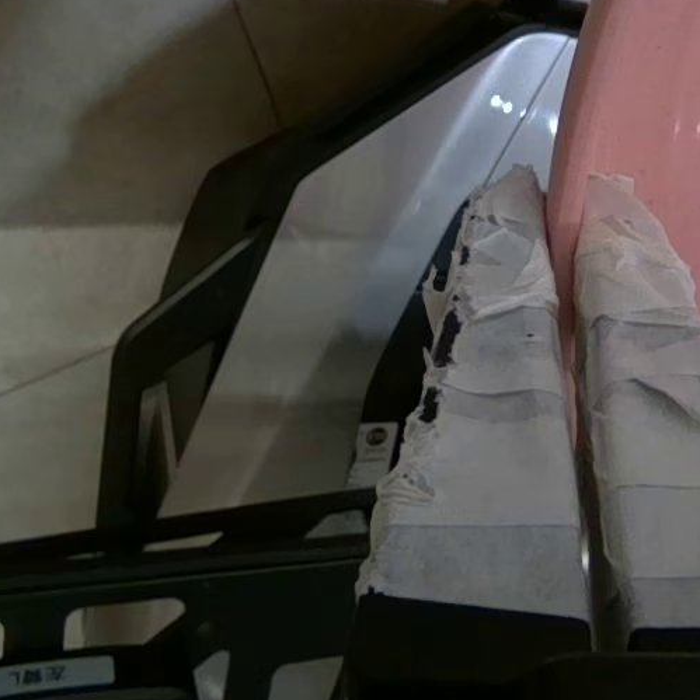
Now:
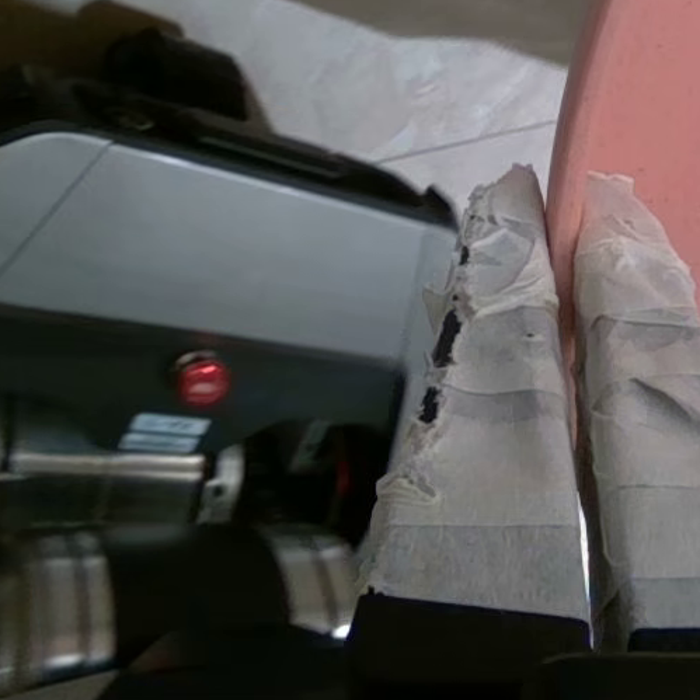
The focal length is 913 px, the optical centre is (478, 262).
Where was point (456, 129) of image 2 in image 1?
out of view
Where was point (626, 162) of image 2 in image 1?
moved
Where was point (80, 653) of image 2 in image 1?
hidden
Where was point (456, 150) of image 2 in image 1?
out of view
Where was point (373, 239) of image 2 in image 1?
out of view
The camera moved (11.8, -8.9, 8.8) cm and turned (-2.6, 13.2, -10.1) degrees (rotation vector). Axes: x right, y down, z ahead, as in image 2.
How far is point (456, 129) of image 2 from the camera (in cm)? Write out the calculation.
Same point in image 1: out of view, so can't triangulate
Estimated depth ~ 79.2 cm
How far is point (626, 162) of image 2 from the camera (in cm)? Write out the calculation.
Same point in image 1: it moved, so can't triangulate
Estimated depth ~ 14.4 cm
